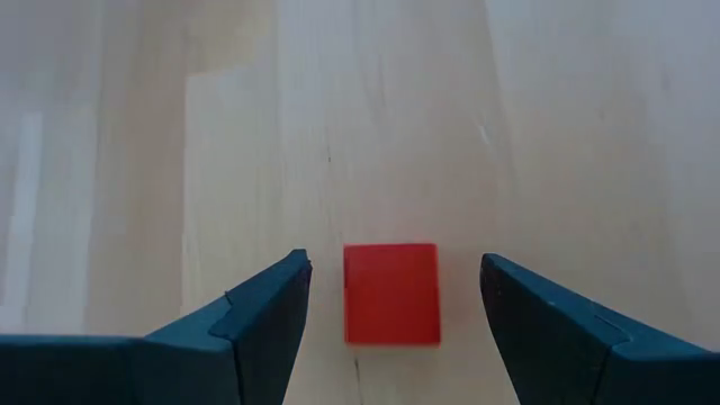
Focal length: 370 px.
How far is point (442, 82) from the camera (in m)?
0.153
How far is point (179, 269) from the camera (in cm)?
15.9
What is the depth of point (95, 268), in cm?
16.7
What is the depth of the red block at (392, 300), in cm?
11.7
